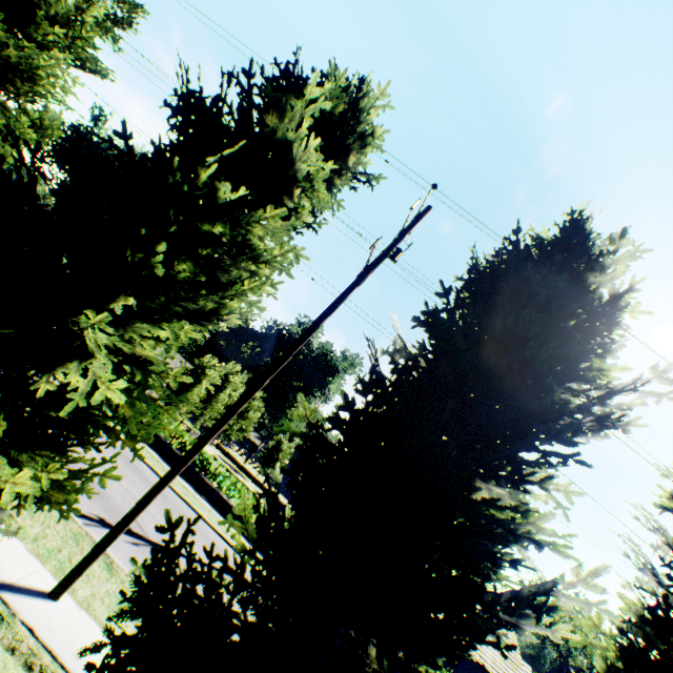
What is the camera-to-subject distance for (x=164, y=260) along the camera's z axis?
4609 millimetres

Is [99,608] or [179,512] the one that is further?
[179,512]

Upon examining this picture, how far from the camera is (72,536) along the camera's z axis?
728 cm

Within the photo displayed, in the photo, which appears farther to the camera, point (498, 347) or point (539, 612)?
point (498, 347)

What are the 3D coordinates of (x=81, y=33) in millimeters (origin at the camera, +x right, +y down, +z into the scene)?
(-5151, -6128, 6797)

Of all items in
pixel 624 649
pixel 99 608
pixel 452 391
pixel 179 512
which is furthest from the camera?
pixel 179 512

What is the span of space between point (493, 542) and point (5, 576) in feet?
23.7

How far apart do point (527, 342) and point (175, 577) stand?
4834mm

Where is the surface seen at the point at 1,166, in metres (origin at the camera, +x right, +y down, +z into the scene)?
(-4.15, -2.10, 4.17)

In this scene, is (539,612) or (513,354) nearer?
(539,612)

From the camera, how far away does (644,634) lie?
558cm

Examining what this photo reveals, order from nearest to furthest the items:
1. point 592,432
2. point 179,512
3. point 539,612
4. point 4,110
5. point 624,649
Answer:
point 539,612 < point 592,432 < point 624,649 < point 4,110 < point 179,512

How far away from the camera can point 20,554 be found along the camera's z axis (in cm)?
583

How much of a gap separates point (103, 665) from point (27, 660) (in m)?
2.22

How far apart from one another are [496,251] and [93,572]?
994 cm

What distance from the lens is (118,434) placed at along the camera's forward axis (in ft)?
16.5

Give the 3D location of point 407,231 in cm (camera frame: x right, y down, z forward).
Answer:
(200, -295, 950)

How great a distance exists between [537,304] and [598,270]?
4.01ft

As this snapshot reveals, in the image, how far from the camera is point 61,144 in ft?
168

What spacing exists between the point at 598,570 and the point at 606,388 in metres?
2.61

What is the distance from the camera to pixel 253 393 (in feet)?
23.9

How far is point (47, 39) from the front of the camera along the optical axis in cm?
650

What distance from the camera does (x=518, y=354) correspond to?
436 cm
